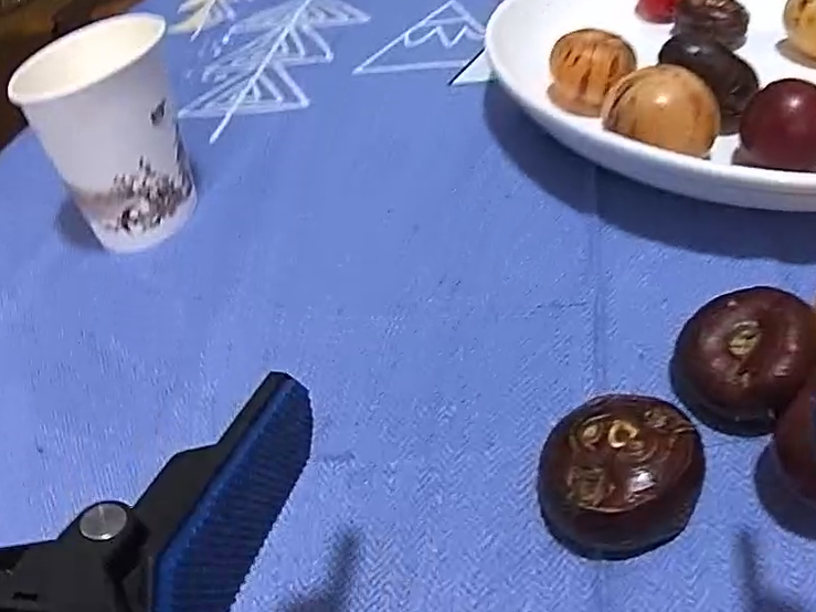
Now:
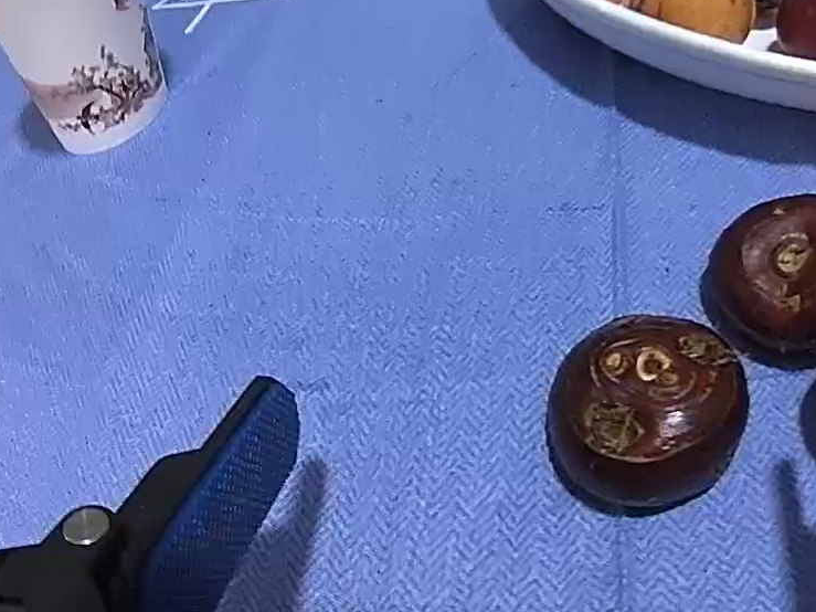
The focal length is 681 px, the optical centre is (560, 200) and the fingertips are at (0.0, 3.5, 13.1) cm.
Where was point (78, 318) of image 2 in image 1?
[128, 398]
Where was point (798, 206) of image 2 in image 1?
[751, 297]
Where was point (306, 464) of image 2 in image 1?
[335, 531]
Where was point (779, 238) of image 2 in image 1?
[732, 325]
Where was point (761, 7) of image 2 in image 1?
[726, 116]
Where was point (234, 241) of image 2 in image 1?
[266, 335]
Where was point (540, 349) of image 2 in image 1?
[531, 425]
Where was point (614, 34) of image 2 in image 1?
[593, 151]
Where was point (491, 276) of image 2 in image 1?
[490, 364]
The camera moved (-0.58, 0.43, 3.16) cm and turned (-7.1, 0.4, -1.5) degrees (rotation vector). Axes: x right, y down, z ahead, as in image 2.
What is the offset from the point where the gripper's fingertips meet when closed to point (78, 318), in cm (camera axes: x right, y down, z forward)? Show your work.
Match in image 1: (128, 398)
Lens distortion: too large to triangulate
Depth by eye ≈ 16.0 cm
Right of the camera ≈ -14.1 cm
Down from the camera ≈ 3.4 cm
Offset = (right, down, depth) − fingertips = (-14.1, 3.4, 16.0) − (0.0, 3.5, 13.1) = (-14.1, -0.1, 2.9) cm
If I closed now, would that point be between the fingertips? no
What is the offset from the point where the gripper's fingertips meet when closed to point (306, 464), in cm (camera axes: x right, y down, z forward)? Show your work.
Match in image 1: (335, 531)
Lens distortion: too large to triangulate
Depth by eye ≈ 13.6 cm
Right of the camera ≈ -5.7 cm
Down from the camera ≈ 5.9 cm
Offset = (right, down, depth) − fingertips = (-5.7, 5.9, 13.6) − (0.0, 3.5, 13.1) = (-5.7, 2.4, 0.5) cm
If I closed now, would that point be between the fingertips? no
